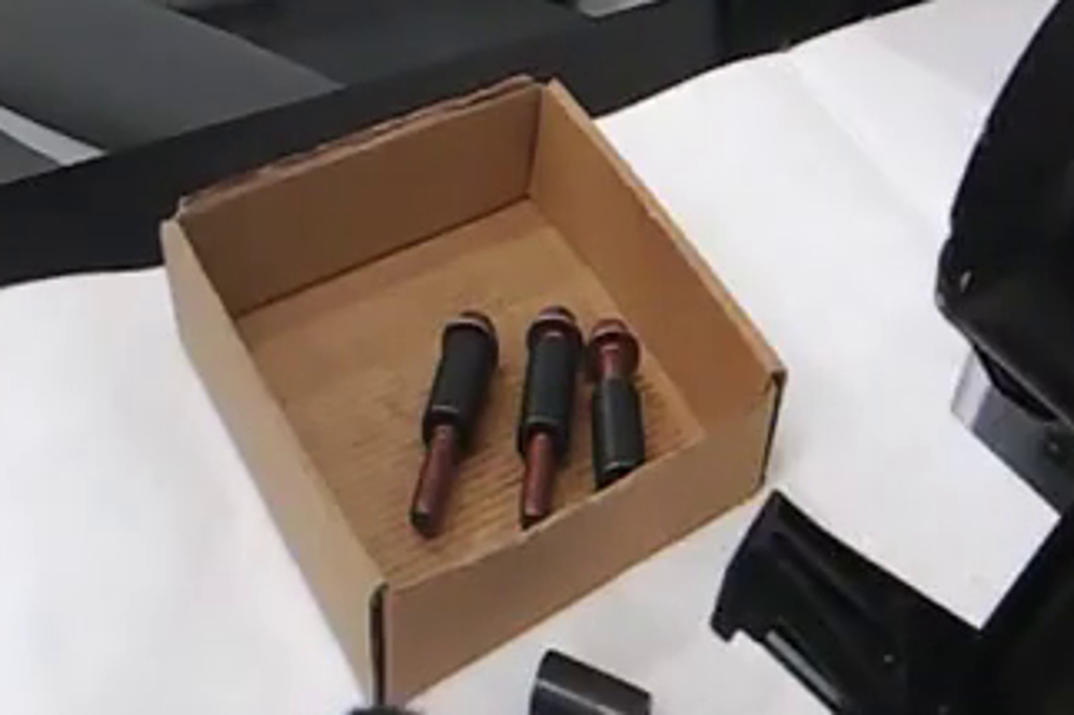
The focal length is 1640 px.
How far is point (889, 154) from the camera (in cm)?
62.2
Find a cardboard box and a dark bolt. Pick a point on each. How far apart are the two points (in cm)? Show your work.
Cardboard box: pixel (320, 267), depth ≈ 53.3 cm
Dark bolt: pixel (463, 377), depth ≈ 48.7 cm
Difference in the image plane ≈ 6.4 cm
Depth difference = 53.3 - 48.7 = 4.6 cm
Distance = √(difference in the image plane² + depth difference²) = √(6.4² + 4.6²) = 7.9 cm
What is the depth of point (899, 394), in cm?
52.5
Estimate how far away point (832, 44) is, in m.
0.68
